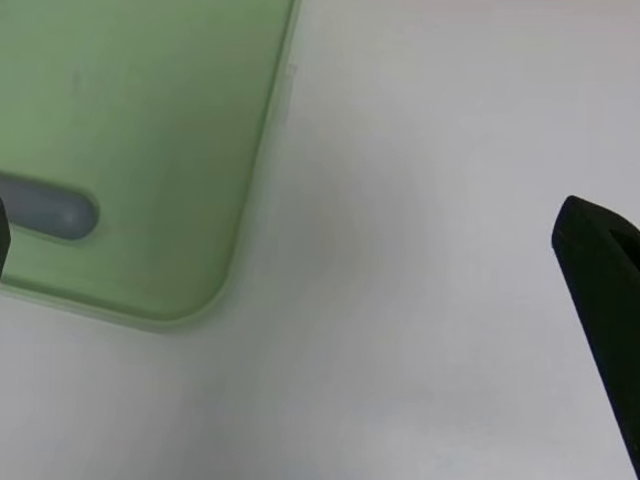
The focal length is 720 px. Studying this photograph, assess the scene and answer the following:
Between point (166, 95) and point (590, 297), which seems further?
point (166, 95)

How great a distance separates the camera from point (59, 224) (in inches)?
12.89

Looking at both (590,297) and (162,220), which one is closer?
(590,297)

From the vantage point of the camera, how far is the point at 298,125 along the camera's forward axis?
35.0cm

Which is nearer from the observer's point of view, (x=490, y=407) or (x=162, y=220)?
(x=490, y=407)

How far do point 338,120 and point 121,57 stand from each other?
0.383 feet

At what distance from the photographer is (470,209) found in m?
0.338

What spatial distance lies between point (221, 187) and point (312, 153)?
47 mm

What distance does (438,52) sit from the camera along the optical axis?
354 millimetres

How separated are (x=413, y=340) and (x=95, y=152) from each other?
0.179 meters

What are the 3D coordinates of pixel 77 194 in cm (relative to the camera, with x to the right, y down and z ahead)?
(-11.7, -2.2, 33.3)

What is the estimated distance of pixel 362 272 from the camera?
0.335 meters

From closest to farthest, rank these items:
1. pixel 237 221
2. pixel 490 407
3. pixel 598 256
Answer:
1. pixel 598 256
2. pixel 490 407
3. pixel 237 221

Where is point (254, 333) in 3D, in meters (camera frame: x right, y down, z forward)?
(-0.031, 0.044, 0.331)

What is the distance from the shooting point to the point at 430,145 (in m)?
0.345

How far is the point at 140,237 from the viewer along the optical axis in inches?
13.44

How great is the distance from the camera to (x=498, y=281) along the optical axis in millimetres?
330

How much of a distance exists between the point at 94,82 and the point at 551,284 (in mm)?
240

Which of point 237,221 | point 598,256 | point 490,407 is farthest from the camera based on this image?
point 237,221

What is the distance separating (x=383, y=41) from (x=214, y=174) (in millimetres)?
104

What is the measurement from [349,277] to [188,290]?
76 mm

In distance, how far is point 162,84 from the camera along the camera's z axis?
0.357m

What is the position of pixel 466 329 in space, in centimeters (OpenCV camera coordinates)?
(6.3, 3.9, 32.7)
